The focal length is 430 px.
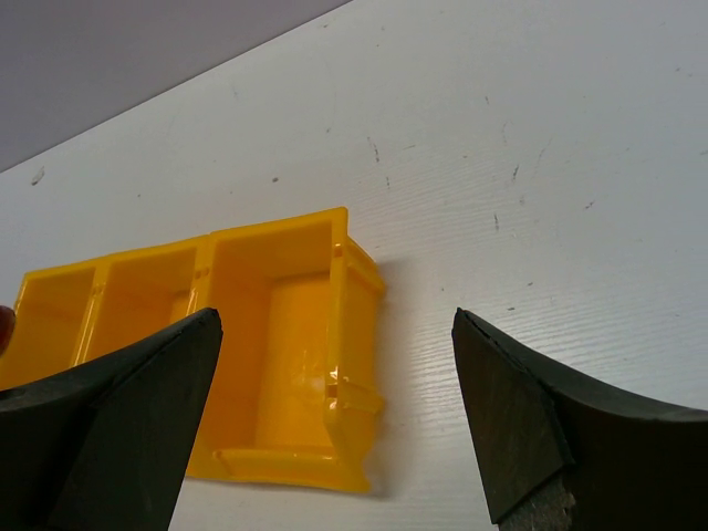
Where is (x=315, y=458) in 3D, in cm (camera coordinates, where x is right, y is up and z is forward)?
(-2.4, -11.8, 27.3)

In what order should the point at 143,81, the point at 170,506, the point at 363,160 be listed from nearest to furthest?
the point at 170,506, the point at 363,160, the point at 143,81

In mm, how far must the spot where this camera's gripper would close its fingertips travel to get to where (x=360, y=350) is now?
150

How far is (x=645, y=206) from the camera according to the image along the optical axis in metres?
0.288

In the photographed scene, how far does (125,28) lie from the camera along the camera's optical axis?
520 millimetres

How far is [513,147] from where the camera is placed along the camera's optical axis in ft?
1.131

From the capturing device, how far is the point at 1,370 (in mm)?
398

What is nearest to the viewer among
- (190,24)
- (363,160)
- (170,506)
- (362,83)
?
(170,506)

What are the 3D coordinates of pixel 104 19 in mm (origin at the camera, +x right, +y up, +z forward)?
(-297, 301, 510)

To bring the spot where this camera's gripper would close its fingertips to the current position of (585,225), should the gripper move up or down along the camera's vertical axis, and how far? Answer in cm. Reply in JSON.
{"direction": "up", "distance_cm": 4.9}

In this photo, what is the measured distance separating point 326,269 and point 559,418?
0.985 ft

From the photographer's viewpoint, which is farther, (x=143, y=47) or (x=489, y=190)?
(x=143, y=47)

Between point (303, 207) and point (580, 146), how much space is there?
23.9cm

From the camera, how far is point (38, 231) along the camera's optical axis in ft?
2.003

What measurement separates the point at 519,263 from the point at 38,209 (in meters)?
0.676

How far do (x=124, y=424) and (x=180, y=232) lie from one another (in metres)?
0.423

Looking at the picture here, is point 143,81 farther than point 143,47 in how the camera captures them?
Yes

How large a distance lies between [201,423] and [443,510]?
170 millimetres

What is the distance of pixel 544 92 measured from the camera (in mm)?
351

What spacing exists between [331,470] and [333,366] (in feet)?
0.233

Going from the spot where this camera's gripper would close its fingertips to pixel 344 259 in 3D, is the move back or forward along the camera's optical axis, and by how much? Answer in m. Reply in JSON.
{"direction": "forward", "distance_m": 0.132}

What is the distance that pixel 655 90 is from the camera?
1.029 ft

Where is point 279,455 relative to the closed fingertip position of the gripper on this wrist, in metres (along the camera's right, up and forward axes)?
(-0.043, -0.104, 0.135)

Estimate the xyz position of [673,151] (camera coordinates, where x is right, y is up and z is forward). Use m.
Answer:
(0.218, 0.083, 0.293)

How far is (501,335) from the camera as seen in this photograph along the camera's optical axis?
0.384ft

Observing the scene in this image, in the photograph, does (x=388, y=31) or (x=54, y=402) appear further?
(x=388, y=31)

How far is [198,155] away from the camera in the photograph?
51.6 cm
